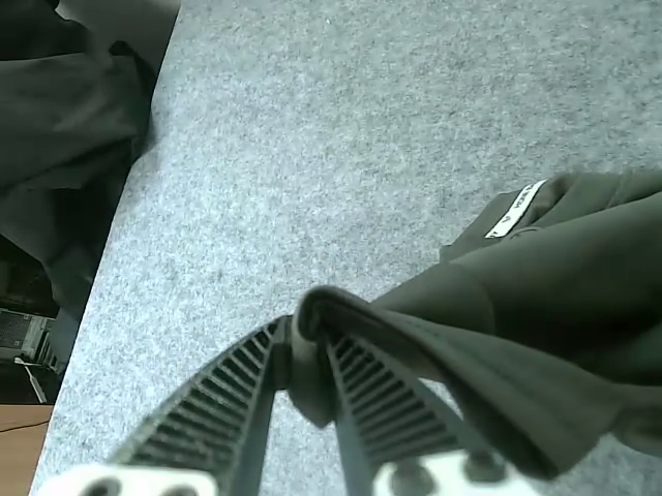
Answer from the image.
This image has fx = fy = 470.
**The spot at (x=454, y=136) — depth (m)? Round it.**
0.31 m

**I want to know how far the spot at (x=129, y=378) is from the camera. (in m) Round it.**
0.38 m

**State how much farther from the camera the spot at (x=155, y=383) is than the spot at (x=612, y=168). (in m) Round it.**
0.12 m

**dist the spot at (x=129, y=378) to the spot at (x=241, y=328) (m)? Round it.**
0.12 m

**camera to the spot at (x=13, y=477) distance pls
(in m) Round it.**
1.31 m

